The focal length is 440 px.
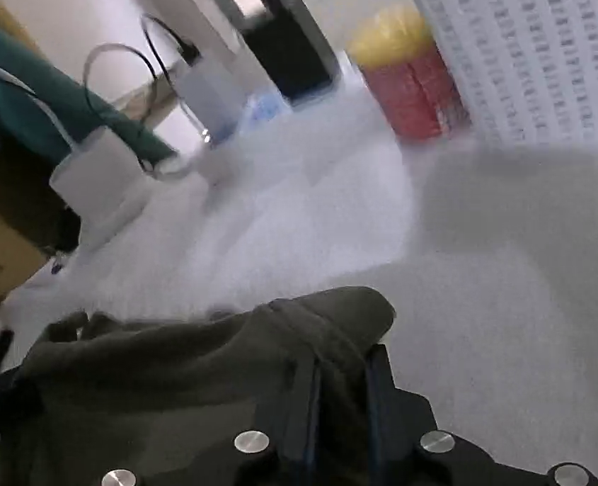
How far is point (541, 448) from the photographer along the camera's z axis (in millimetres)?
109

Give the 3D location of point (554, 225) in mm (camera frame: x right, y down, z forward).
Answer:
(104, -7, 156)

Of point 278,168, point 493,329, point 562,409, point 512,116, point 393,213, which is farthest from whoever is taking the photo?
point 278,168

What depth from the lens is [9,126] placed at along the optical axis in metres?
0.414

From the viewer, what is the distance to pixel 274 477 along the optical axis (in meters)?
0.071

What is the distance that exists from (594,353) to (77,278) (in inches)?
16.66

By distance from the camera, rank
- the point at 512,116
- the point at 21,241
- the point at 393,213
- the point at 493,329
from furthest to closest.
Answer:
the point at 21,241 → the point at 393,213 → the point at 512,116 → the point at 493,329

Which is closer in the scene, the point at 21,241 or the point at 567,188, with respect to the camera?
the point at 567,188

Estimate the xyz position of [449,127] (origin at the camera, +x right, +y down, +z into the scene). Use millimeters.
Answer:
(81, -63, 221)

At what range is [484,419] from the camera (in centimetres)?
12.7

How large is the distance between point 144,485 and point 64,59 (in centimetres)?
174.8

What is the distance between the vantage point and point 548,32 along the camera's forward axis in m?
0.130

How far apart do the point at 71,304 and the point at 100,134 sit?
0.571 feet

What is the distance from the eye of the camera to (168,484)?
6.8cm

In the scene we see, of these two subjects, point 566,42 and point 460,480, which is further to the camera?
point 566,42

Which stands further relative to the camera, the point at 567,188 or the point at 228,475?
the point at 567,188

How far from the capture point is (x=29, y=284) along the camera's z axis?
1.535 ft

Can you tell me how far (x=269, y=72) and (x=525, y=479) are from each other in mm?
279

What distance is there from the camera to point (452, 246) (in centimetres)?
18.1

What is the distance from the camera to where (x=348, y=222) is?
229mm

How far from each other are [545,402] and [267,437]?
0.095 metres

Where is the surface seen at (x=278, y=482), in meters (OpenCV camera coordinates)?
(-0.004, 0.043, 0.069)

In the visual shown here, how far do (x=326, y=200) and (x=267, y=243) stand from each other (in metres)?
0.043
